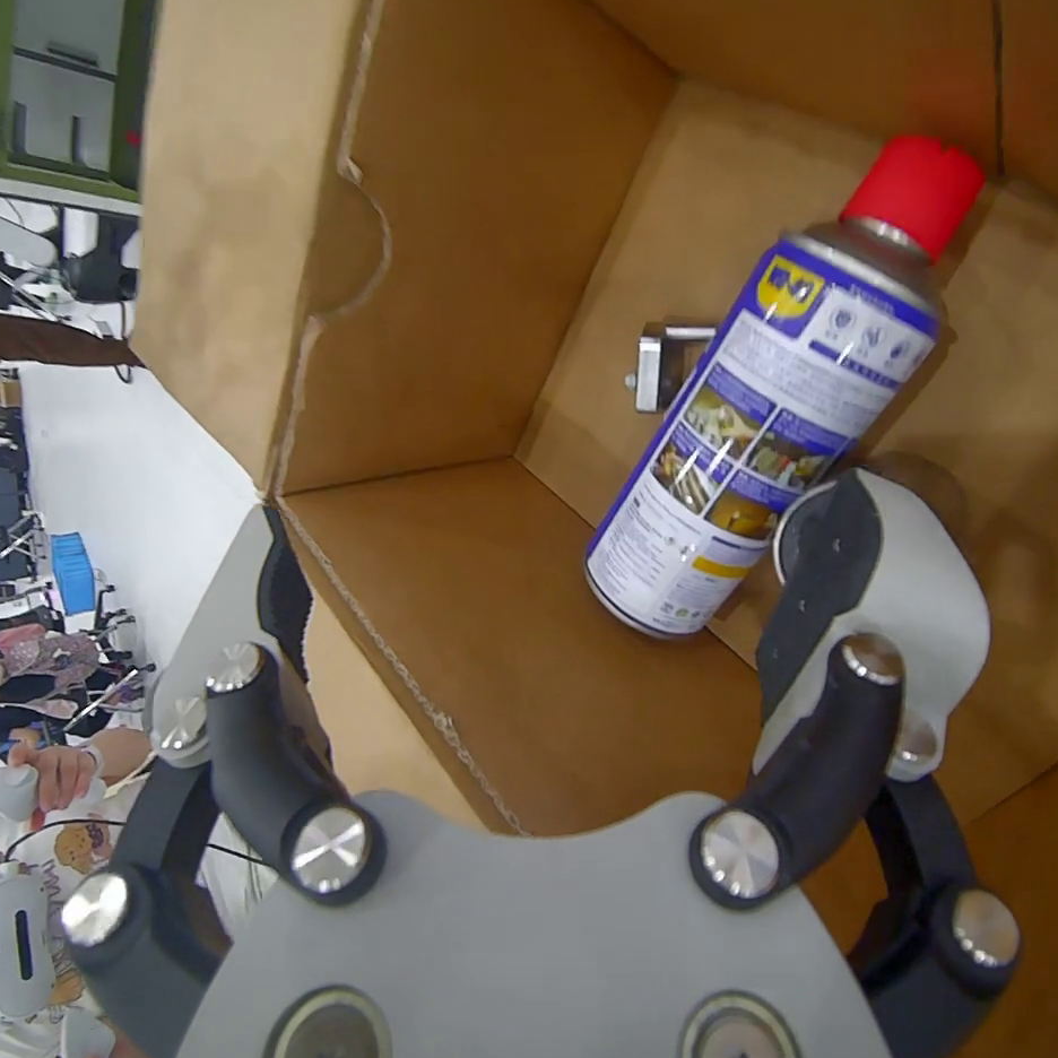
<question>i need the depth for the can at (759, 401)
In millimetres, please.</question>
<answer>181 mm</answer>
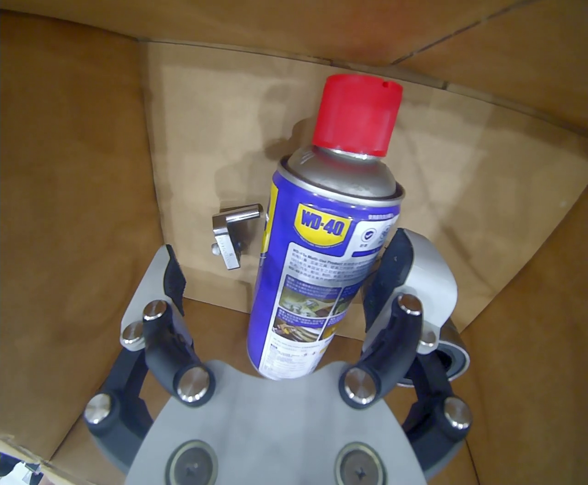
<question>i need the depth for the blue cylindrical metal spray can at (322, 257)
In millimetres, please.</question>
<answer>95 mm</answer>
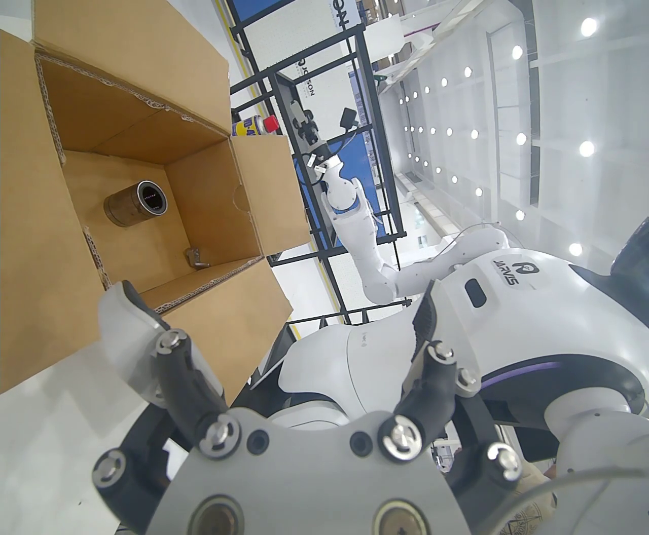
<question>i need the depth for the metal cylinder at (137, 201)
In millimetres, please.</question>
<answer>322 mm</answer>
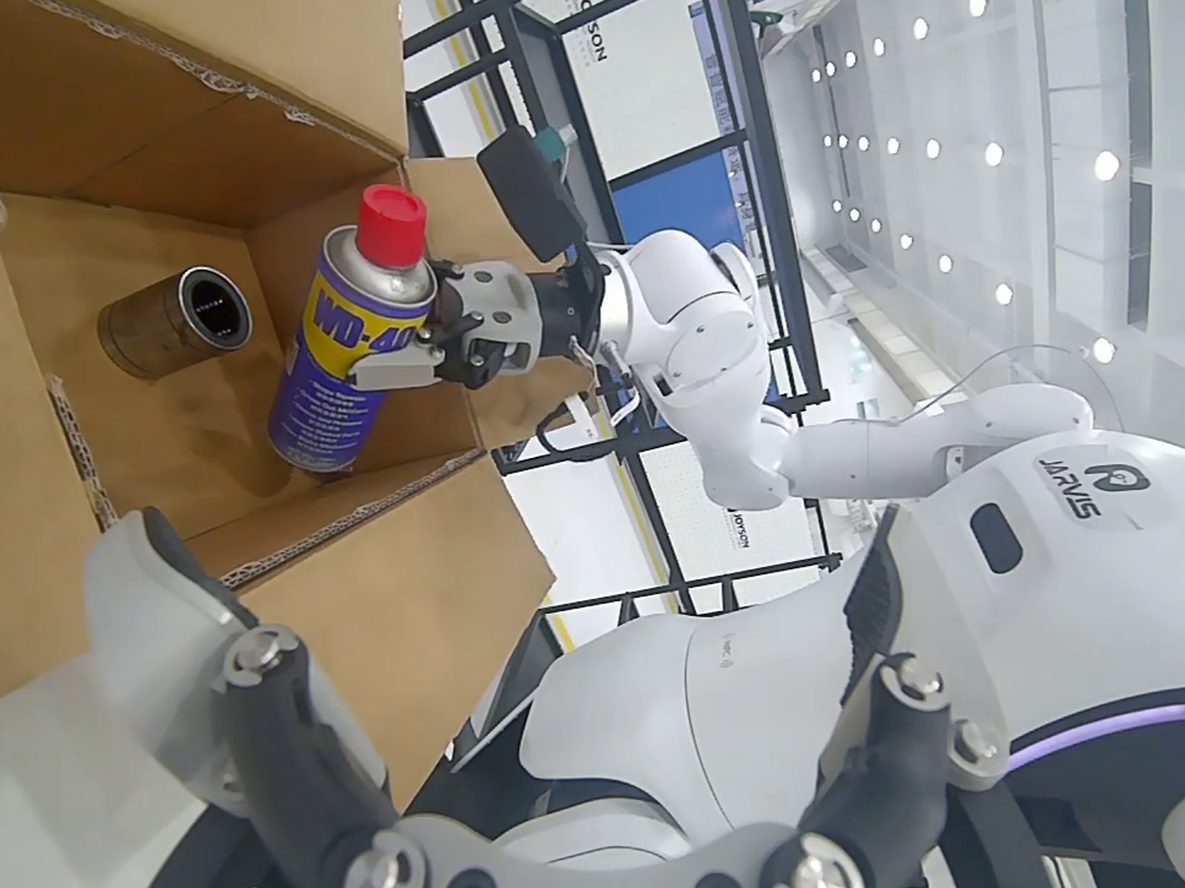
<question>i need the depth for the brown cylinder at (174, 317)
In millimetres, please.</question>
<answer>322 mm</answer>
